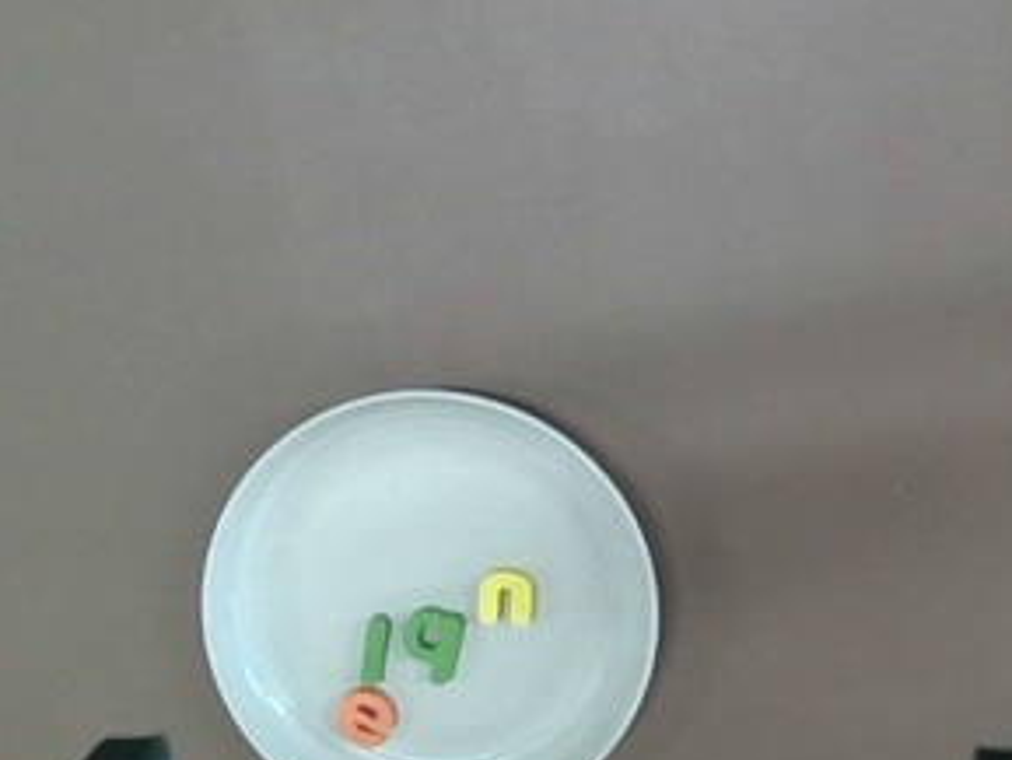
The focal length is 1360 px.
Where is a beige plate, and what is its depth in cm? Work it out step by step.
Pixel: (565, 730)
Endpoints: (201, 611), (660, 611)
Size in the image = 660 - 201 = 459 px
True size ≈ 20.0 cm
Distance from the camera = focal length × true size / size in the image = 1360 × 20.0 / 459 = 59.3 cm
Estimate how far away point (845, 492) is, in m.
0.60
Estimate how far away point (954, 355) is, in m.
0.59
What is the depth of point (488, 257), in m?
0.59
